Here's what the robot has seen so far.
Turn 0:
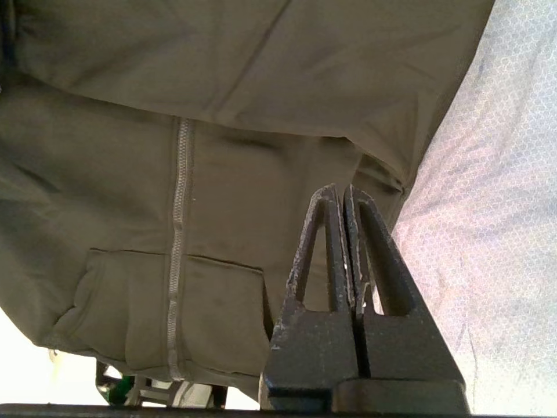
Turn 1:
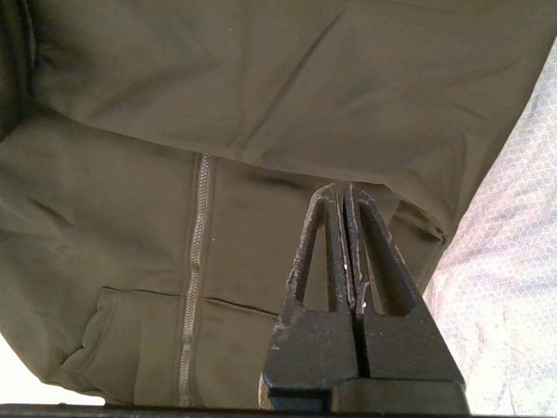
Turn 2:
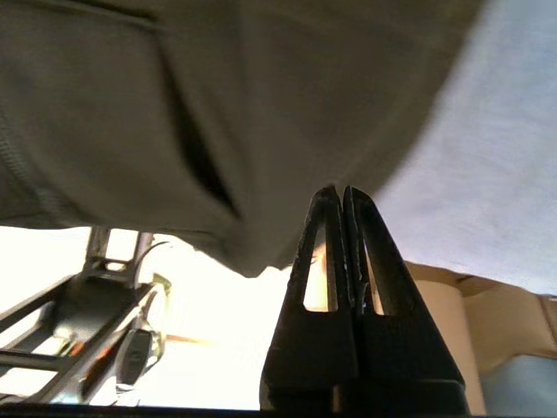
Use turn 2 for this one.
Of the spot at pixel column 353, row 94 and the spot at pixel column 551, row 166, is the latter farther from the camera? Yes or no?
Yes

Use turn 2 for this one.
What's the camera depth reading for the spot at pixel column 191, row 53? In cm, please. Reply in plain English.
Seen from the camera, the spot at pixel column 191, row 53 lies at a depth of 17.5 centimeters.

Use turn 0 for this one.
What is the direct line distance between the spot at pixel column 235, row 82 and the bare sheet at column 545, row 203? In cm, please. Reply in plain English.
A string stretched from the spot at pixel column 235, row 82 to the bare sheet at column 545, row 203 would measure 33.5 centimeters.

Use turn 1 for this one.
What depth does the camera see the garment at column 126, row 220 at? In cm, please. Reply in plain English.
The garment at column 126, row 220 appears at a camera distance of 35.1 centimeters.

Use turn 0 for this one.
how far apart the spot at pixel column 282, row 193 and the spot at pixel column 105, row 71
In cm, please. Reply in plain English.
Taking depth into account, the spot at pixel column 282, row 193 and the spot at pixel column 105, row 71 are 19.0 centimeters apart.

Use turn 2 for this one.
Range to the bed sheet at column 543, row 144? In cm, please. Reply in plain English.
The depth of the bed sheet at column 543, row 144 is 19.7 centimeters.

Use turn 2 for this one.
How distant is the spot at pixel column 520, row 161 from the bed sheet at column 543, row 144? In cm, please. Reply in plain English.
A straight line from the bed sheet at column 543, row 144 to the spot at pixel column 520, row 161 would be 1.6 centimeters long.

